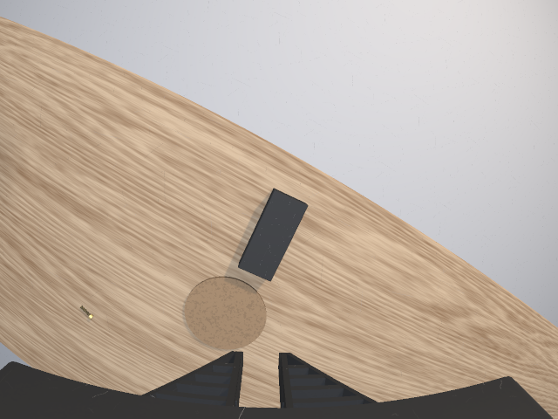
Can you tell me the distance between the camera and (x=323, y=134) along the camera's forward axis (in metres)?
0.968

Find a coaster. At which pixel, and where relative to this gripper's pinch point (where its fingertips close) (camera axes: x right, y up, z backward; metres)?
(225, 312), offset (-0.057, -0.068, -0.253)

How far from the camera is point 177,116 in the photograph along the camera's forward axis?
0.329m

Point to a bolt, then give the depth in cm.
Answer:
(87,312), 35.5 cm

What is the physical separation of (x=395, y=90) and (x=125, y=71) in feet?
2.906

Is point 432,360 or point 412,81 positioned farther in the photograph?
point 412,81

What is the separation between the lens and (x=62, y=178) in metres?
0.332

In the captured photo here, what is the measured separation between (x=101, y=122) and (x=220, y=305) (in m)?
0.262

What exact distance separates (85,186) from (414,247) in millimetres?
411

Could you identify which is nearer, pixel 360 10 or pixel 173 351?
pixel 173 351

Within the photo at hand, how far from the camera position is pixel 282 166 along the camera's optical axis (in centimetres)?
34.4

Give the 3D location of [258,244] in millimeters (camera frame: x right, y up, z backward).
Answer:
(-22, -37, -333)

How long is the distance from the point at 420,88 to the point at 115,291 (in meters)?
1.054

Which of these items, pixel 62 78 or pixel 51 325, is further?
pixel 51 325

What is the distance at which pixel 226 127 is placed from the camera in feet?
1.096

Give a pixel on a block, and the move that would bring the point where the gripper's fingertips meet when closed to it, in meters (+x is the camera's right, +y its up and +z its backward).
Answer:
(272, 235), offset (0.000, 0.029, -0.222)

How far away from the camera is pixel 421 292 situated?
377 mm

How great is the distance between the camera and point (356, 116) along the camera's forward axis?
0.963 meters

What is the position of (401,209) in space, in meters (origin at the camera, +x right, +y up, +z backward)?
(0.415, -0.001, -1.018)

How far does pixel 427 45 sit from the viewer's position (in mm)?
934
